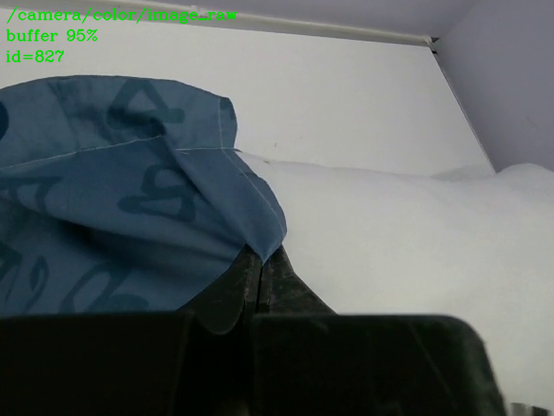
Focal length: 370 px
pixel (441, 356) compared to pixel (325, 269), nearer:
pixel (441, 356)
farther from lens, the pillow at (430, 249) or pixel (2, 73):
pixel (2, 73)
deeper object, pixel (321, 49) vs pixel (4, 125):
pixel (321, 49)
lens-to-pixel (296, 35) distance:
23.3 inches
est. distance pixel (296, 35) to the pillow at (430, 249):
16.8 inches
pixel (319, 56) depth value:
23.6 inches
